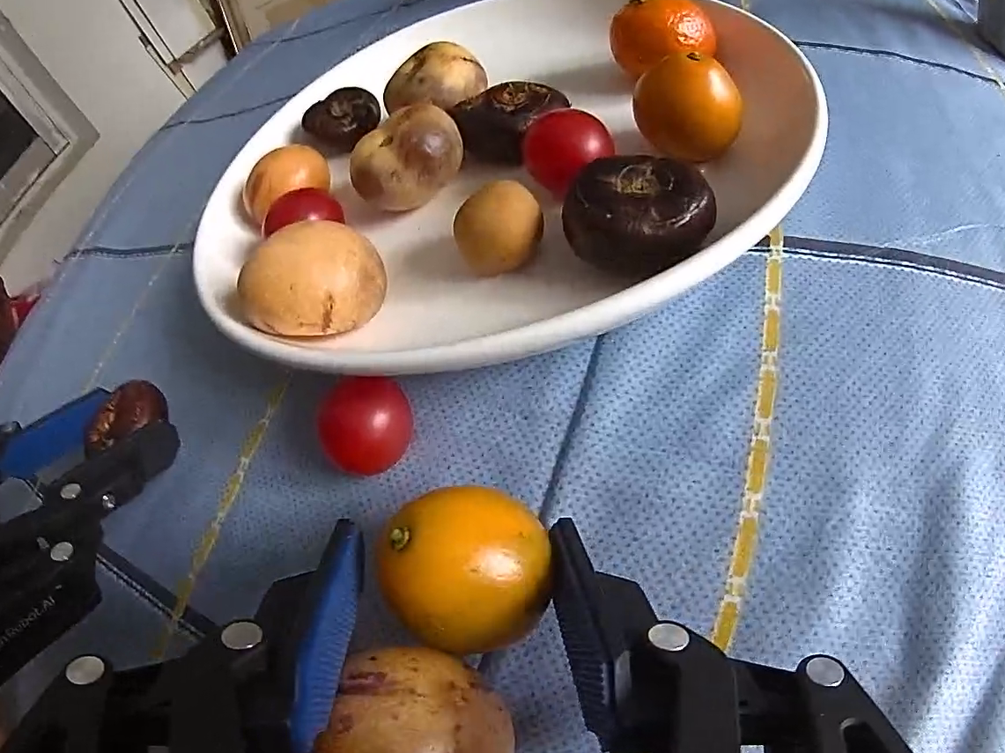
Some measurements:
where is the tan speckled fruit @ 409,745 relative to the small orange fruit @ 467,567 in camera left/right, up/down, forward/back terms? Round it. 1 centimetre left / 3 centimetres down / 2 centimetres back
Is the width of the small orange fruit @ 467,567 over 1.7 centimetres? yes
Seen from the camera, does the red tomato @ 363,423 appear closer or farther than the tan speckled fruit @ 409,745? farther
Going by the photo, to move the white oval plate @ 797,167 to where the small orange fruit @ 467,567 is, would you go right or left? left
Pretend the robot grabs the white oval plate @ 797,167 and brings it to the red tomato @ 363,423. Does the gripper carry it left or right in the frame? left
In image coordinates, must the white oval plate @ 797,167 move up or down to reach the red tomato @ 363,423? down
